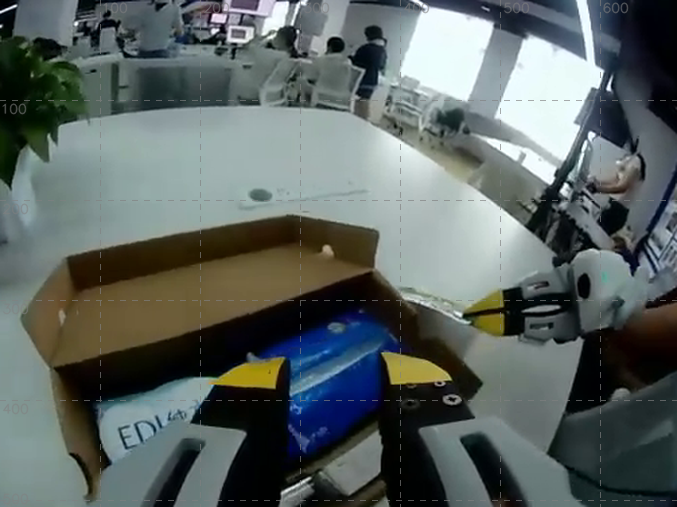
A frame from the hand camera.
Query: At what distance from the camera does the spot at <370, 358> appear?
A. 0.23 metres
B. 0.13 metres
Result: A
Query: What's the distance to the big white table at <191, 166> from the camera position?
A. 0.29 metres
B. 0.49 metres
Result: B
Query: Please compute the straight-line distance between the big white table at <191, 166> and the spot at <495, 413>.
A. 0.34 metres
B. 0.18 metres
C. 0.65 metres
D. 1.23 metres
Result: C
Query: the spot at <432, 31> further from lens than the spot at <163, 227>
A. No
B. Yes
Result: B
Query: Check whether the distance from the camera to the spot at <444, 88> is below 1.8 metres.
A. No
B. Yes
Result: A
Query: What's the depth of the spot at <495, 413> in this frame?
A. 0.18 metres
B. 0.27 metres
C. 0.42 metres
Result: B
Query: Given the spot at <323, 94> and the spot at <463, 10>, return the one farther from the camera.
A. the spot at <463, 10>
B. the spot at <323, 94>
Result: A
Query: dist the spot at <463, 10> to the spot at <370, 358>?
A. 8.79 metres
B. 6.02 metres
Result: B
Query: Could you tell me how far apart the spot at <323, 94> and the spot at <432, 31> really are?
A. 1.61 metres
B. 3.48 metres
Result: B
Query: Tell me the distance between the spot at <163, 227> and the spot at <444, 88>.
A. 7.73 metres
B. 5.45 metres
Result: B
